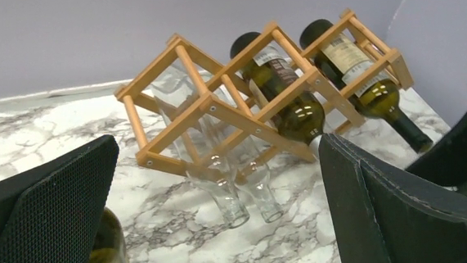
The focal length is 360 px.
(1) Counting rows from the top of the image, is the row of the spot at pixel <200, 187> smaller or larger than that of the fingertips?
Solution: larger
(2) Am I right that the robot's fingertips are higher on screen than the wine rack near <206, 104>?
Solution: no
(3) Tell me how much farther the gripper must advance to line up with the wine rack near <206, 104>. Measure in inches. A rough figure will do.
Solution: 7
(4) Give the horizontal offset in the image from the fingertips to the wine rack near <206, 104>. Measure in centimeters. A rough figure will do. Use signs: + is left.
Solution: 2
